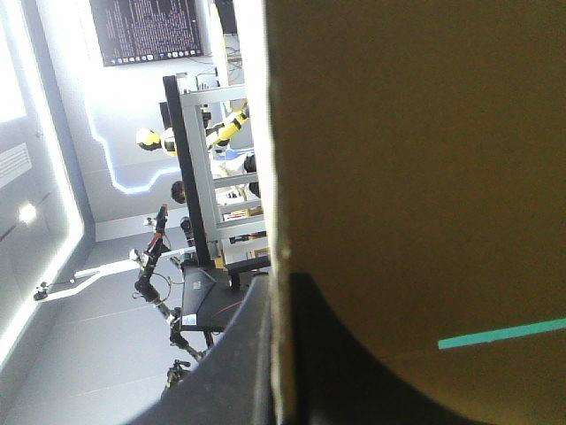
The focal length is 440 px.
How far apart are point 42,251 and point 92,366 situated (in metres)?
1.28

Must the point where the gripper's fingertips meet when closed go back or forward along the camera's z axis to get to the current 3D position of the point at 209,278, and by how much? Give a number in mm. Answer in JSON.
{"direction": "forward", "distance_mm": 1296}

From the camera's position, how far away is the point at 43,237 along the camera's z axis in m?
4.26

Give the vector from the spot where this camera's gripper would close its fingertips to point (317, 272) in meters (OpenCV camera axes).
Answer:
(0.009, -0.009, 0.002)

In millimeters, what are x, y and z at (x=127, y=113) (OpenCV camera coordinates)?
(-1717, -873, 4986)

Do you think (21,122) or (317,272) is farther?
(21,122)

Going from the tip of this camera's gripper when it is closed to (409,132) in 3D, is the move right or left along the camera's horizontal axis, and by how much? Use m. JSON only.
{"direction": "right", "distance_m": 0.033}

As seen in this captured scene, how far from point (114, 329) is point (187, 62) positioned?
9.825ft

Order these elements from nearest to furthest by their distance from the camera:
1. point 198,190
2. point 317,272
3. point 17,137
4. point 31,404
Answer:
1. point 317,272
2. point 198,190
3. point 31,404
4. point 17,137

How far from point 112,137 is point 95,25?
3.953 ft

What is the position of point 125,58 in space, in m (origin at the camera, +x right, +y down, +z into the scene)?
(-1.709, -1.463, 4.887)

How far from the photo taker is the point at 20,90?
167.76 inches

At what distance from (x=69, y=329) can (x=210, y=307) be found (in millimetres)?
3228

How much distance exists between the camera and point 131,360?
3.65 m

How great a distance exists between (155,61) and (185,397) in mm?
5317

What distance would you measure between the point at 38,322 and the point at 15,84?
220.7 cm

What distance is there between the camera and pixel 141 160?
201.42 inches

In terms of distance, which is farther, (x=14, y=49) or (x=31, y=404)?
(x=14, y=49)

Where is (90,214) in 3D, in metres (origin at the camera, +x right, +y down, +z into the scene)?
(-2.168, 0.277, 5.061)

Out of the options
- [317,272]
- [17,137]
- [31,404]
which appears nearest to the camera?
[317,272]

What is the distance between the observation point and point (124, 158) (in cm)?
506.2

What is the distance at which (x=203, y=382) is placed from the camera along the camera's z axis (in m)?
0.07

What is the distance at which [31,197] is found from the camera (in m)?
4.17

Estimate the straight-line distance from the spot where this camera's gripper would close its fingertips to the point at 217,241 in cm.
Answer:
134.6

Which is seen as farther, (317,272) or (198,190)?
(198,190)

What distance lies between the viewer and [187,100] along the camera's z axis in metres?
1.33

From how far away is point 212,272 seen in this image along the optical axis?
1434 millimetres
